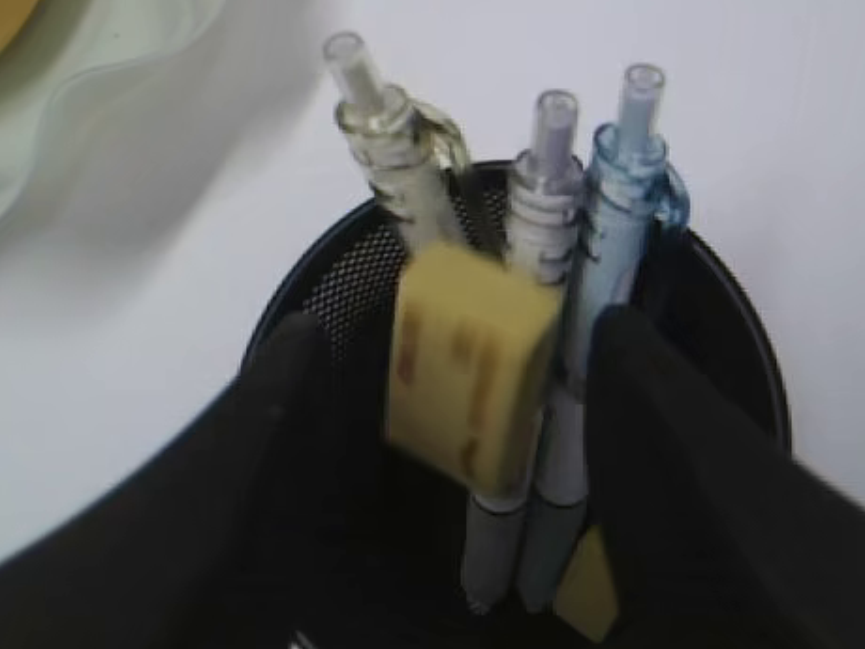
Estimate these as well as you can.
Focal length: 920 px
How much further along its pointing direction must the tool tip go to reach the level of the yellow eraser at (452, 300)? About 0.8 cm, forward only.
